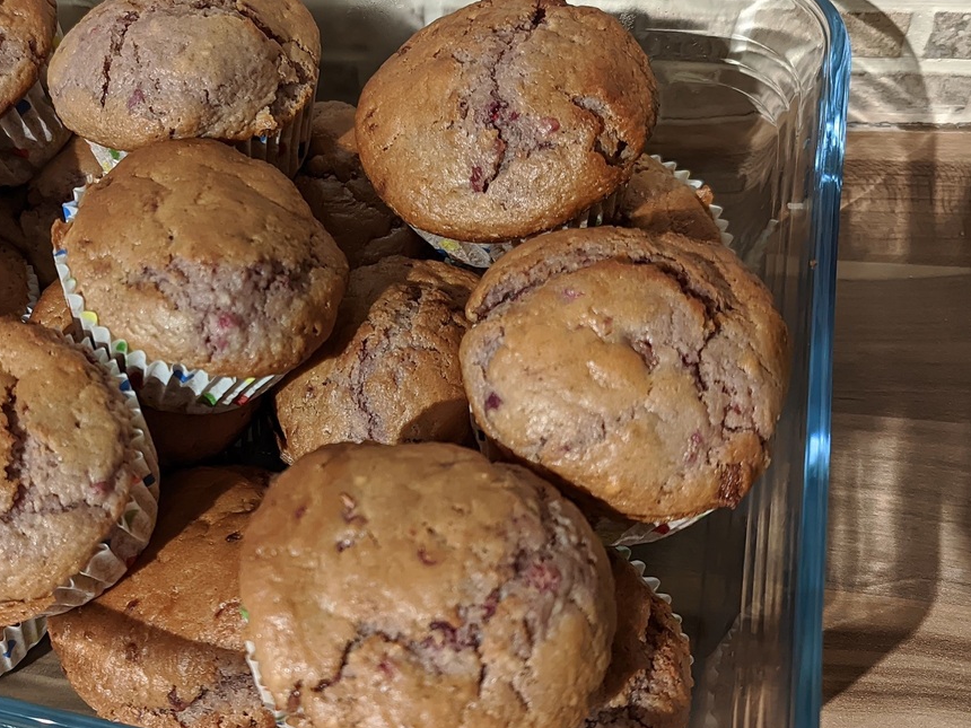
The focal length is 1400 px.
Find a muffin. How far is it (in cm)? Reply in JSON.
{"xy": [425, 613], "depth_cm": 26.6}
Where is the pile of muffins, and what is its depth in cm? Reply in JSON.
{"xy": [227, 379], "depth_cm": 32.2}
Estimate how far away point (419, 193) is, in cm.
33.2
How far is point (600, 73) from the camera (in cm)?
32.6
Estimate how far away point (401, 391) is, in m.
0.324
